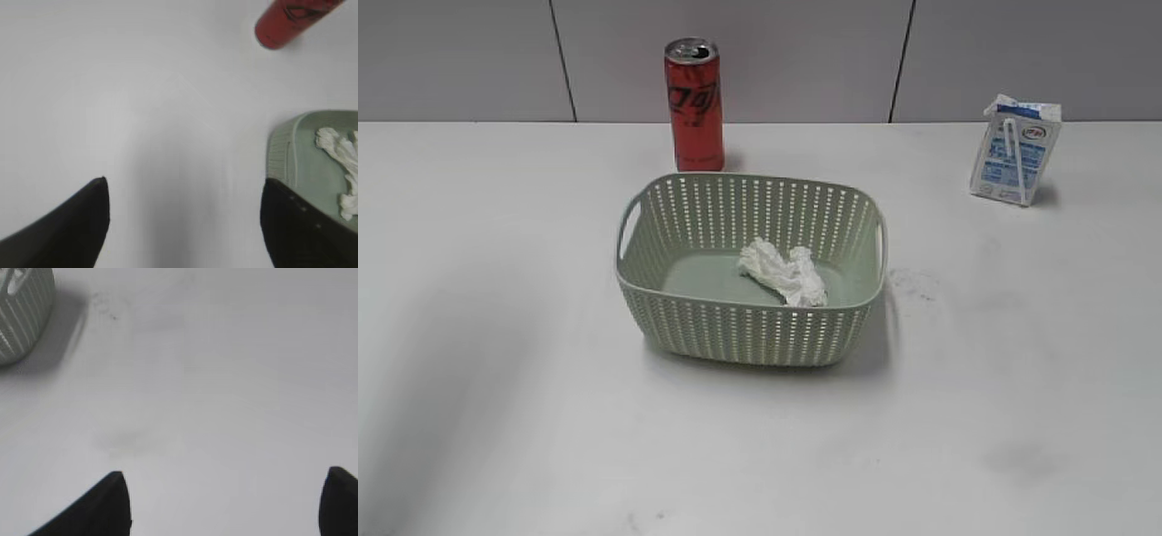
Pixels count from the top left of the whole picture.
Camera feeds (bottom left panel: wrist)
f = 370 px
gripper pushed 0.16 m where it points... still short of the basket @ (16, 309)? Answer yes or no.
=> Yes
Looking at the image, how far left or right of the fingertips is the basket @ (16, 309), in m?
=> Left: 0.205 m
